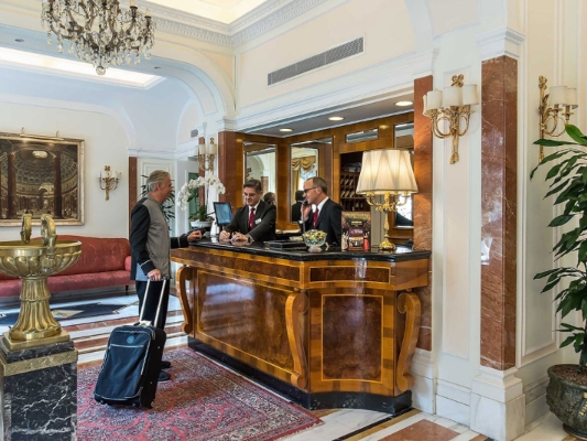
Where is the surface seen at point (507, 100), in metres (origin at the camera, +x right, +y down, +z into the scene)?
(1.35, -0.76, 2.89)

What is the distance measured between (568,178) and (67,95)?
7625 millimetres

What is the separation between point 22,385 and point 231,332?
2.46 m

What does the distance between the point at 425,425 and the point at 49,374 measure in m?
2.39

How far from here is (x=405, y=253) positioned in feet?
10.4

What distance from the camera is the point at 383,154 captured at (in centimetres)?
335

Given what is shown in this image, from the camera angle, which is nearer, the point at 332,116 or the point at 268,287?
the point at 268,287

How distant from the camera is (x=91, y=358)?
4.50m

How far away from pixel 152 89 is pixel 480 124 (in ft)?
20.3

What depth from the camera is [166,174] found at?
12.6 feet

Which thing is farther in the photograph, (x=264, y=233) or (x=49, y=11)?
(x=264, y=233)

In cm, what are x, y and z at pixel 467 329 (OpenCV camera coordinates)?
(119, 74, 312)

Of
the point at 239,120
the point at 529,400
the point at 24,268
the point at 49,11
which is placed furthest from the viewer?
the point at 239,120

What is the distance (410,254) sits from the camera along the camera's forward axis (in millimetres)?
3154

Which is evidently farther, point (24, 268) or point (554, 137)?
point (554, 137)

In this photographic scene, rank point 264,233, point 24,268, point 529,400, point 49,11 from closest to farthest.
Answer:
point 24,268 < point 529,400 < point 49,11 < point 264,233

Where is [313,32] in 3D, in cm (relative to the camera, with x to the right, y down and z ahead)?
(21, -199, 488)

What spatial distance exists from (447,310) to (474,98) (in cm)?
146

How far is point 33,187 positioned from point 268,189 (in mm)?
4124

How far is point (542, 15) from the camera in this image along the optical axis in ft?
10.3

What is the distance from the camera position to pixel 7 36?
4.78 meters

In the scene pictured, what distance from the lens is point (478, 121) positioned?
9.91 feet

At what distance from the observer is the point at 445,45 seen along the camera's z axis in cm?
325
